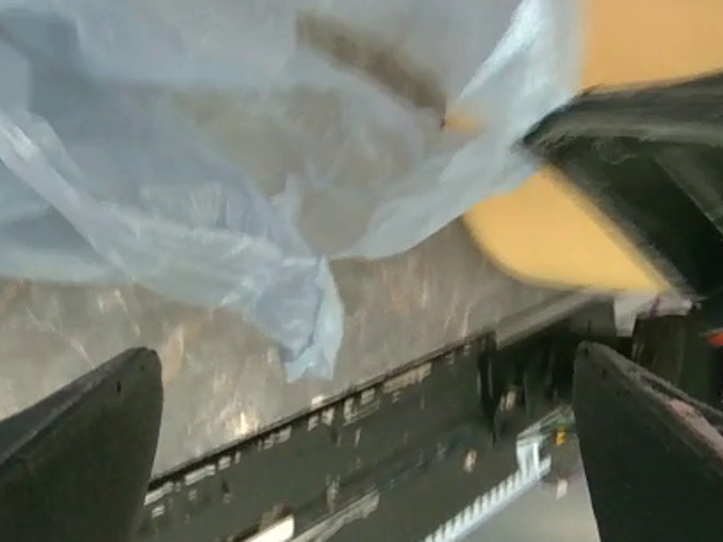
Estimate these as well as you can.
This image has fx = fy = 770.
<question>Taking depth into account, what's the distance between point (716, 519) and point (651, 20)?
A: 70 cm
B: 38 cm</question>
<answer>B</answer>
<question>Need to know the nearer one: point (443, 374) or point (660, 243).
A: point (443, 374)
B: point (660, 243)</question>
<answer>B</answer>
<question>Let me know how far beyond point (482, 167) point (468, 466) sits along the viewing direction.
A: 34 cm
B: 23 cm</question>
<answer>A</answer>
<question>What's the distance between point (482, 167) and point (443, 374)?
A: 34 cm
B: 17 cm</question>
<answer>A</answer>
